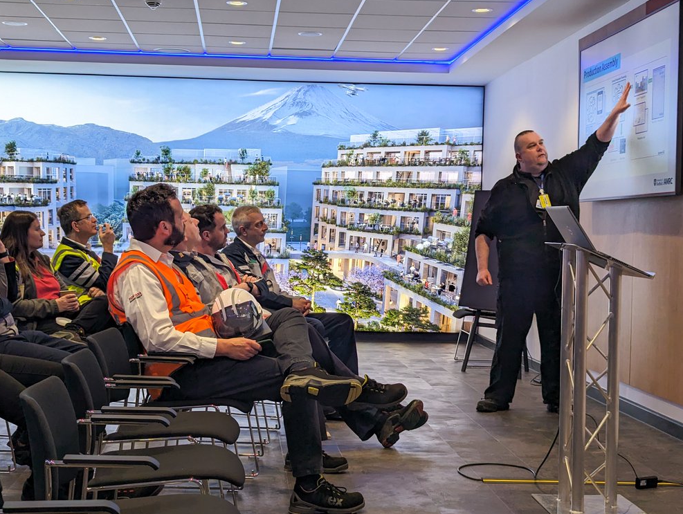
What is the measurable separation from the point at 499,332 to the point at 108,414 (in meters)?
3.74

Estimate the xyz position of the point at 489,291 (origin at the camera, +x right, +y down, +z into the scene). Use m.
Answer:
(1.61, 0.38, 9.02)

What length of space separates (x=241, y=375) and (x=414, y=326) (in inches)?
278

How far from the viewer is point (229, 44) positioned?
9127 mm

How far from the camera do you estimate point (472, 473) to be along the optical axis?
14.7ft

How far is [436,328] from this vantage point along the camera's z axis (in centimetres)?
1062

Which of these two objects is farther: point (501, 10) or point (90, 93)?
point (90, 93)

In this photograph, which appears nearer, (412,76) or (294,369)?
(294,369)

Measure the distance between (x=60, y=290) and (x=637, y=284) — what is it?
404cm

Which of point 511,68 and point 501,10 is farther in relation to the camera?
point 511,68

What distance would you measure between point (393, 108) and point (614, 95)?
4.72 metres

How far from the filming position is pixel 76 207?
18.8ft

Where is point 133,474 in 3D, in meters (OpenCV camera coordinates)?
(-0.66, 0.69, 2.63)

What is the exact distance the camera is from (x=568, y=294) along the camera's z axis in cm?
378

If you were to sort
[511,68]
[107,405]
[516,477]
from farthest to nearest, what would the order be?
[511,68] → [516,477] → [107,405]

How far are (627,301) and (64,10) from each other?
220 inches

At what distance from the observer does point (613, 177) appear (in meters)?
6.36

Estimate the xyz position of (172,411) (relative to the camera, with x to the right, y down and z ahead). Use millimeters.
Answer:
(-639, 584, 3127)

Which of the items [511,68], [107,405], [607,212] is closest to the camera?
[107,405]

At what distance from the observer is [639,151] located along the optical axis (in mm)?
5886

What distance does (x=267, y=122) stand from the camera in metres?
10.8

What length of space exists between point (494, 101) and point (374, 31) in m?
2.63

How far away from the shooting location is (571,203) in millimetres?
5884
